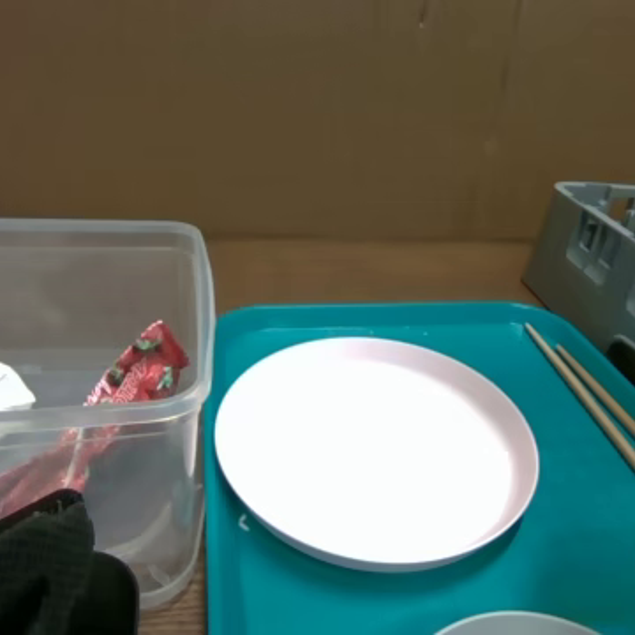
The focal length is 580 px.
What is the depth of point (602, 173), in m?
0.67
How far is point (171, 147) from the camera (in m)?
0.55
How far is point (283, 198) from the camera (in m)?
0.60
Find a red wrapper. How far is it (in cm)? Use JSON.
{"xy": [141, 378], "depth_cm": 29.4}
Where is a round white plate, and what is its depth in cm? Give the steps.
Pixel: (376, 441)
Opposite edges: (217, 454), (537, 454)
Apparent size = 537 - 217 = 320 px
True size ~ 17.9 cm
Distance from the camera = focal length * true size / apparent size = 580 * 17.9 / 320 = 32.4 cm
